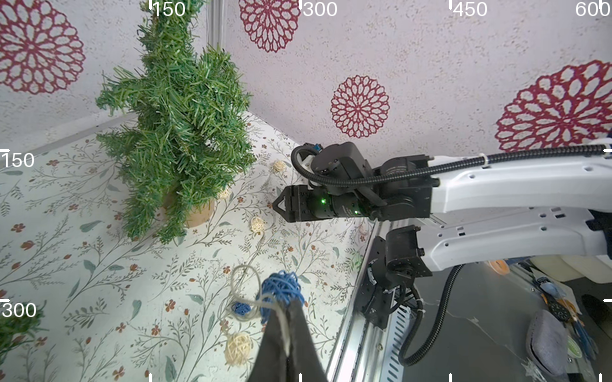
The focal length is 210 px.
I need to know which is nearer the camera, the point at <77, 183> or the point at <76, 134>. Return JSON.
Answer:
{"answer": "point at <77, 183>"}
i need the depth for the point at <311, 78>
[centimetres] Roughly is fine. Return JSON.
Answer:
{"answer_cm": 66}
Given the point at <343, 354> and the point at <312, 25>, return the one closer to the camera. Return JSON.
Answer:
{"answer": "point at <343, 354>"}
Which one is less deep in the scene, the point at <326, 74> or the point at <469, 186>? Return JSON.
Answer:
{"answer": "point at <469, 186>"}
